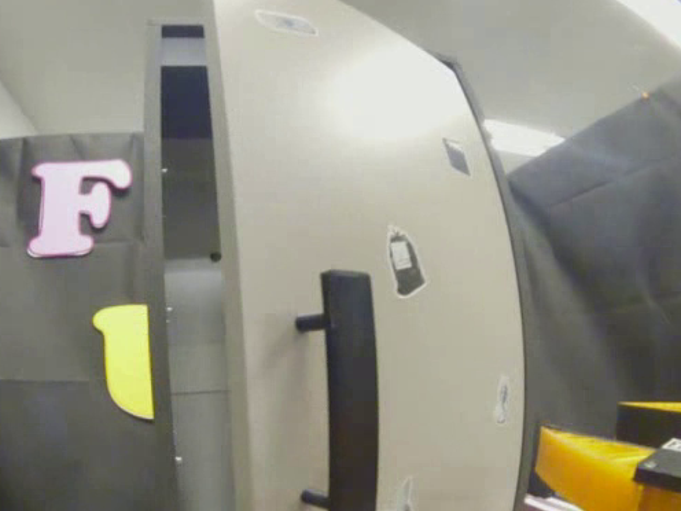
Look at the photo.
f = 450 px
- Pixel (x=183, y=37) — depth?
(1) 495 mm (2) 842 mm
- 1
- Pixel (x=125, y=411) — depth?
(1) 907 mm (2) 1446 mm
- 1
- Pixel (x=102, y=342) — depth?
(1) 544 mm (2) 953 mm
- 2
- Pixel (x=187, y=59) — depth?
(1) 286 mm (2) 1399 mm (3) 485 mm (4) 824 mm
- 3
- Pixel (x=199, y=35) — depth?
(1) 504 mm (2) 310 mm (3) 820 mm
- 1
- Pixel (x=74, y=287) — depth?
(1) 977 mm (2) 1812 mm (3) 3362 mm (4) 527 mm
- 1
